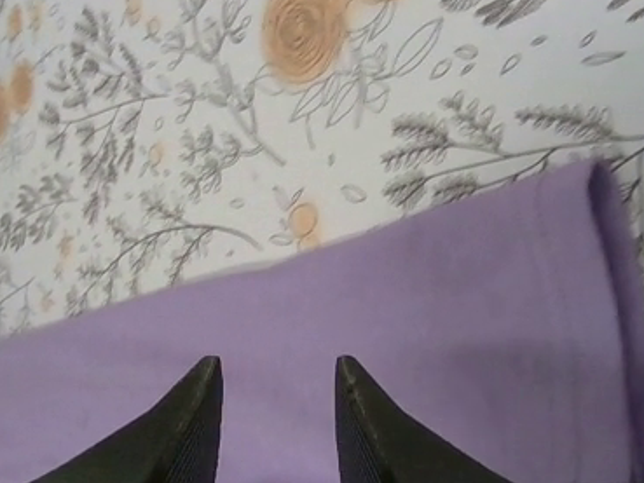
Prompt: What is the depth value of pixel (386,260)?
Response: 214 mm

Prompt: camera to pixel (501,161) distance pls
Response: 188 mm

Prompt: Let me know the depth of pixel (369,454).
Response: 90 mm

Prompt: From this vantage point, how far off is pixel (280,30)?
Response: 243 mm

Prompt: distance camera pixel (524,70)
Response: 183 mm

